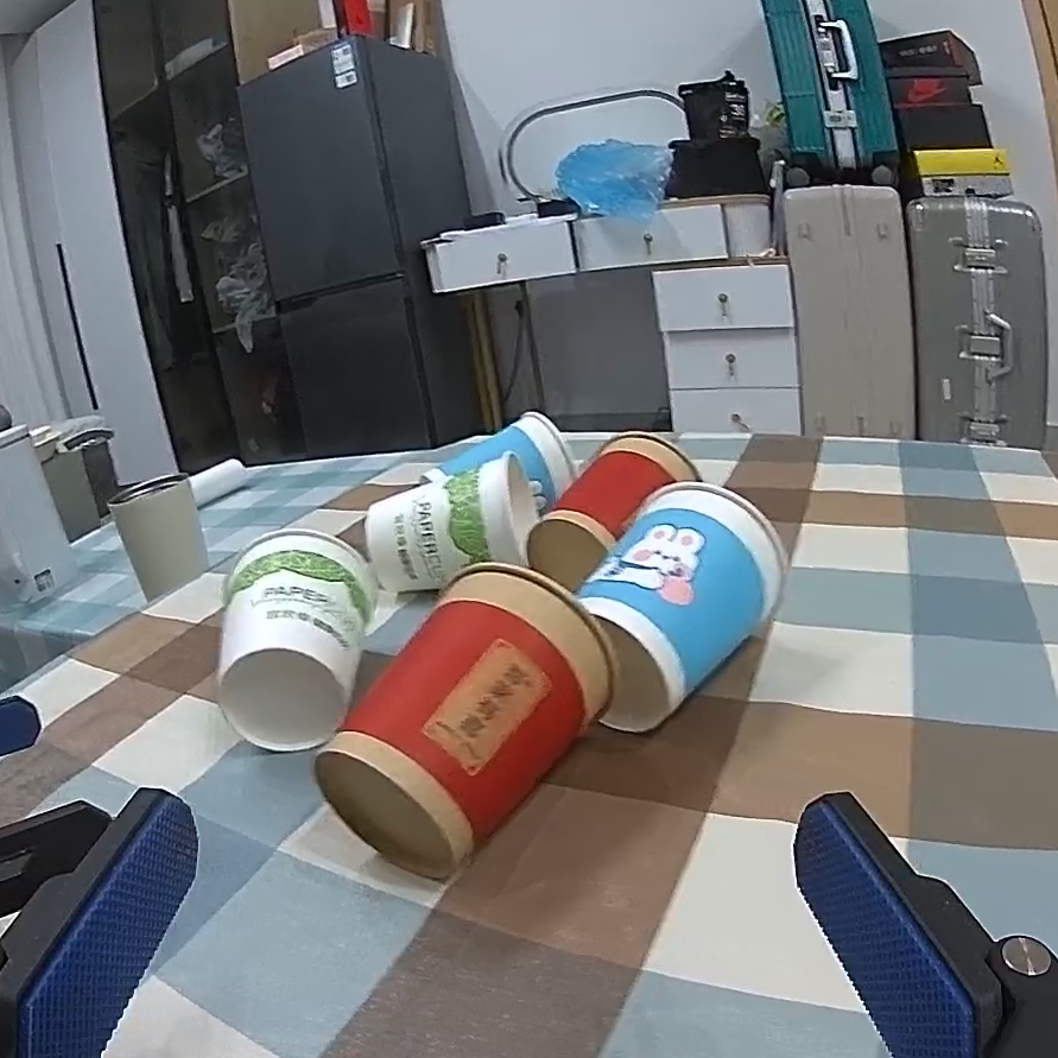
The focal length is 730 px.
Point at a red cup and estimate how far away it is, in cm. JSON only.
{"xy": [505, 676], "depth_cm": 21.9}
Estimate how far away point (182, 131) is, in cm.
214.3
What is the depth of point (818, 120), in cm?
138.2
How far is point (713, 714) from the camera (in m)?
0.272
